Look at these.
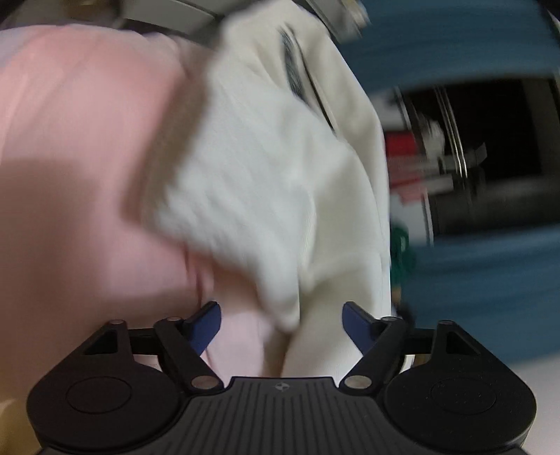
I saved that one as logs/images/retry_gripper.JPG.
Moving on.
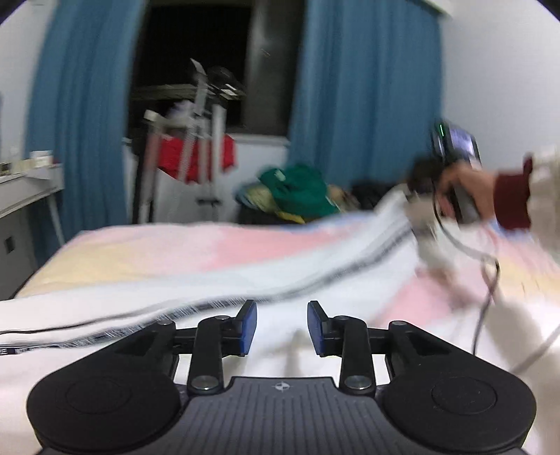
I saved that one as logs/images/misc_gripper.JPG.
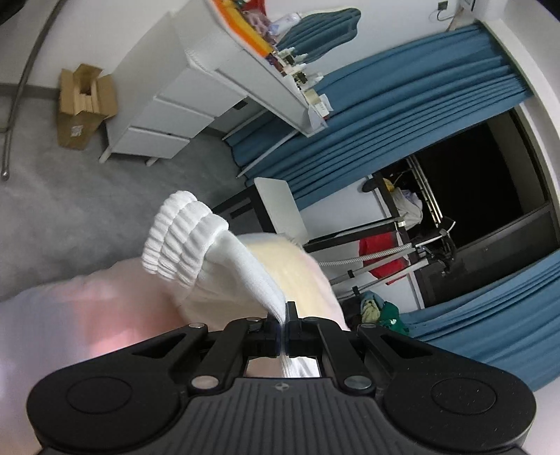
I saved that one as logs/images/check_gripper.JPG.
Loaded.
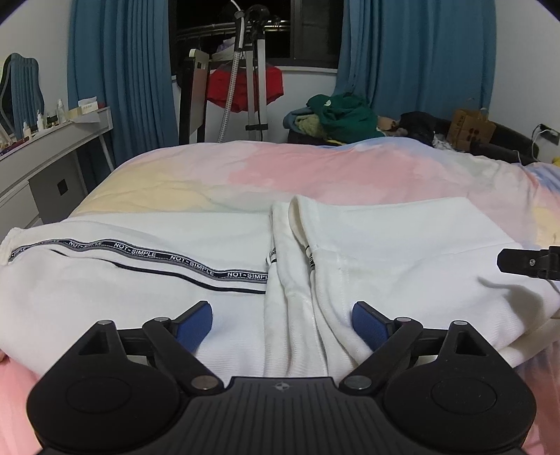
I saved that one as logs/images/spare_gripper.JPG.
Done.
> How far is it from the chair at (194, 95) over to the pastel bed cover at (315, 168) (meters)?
0.73 meters
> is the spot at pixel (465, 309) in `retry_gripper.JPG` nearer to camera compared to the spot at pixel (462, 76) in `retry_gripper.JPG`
no
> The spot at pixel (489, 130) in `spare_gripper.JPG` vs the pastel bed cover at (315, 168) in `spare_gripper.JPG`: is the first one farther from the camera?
yes
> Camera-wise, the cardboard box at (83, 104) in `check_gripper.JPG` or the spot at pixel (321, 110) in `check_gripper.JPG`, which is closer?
the cardboard box at (83, 104) in `check_gripper.JPG`
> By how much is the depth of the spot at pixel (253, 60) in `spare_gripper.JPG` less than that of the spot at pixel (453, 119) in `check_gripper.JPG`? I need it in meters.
0.45 meters
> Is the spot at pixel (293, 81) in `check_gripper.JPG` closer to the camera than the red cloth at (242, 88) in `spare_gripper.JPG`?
no
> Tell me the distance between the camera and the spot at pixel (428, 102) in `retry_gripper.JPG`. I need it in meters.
1.63 meters
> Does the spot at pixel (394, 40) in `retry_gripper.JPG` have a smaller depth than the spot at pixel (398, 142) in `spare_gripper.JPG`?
no
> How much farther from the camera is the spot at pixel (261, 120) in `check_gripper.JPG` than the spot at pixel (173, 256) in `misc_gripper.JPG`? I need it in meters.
1.56 meters
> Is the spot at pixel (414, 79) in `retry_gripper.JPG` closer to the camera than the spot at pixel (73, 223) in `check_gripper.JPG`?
no
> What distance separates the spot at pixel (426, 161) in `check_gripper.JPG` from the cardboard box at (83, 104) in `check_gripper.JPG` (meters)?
2.28 meters
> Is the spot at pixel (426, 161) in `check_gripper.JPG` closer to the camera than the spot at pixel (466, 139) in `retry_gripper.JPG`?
no
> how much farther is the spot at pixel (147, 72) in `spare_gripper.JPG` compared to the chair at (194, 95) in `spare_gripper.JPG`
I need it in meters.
0.41 meters
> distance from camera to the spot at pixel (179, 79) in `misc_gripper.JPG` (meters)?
1.52 meters
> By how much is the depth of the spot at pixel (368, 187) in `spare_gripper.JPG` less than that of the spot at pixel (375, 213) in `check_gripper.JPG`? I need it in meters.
1.46 meters
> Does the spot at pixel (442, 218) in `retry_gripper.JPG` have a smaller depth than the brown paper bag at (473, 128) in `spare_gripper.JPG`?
no
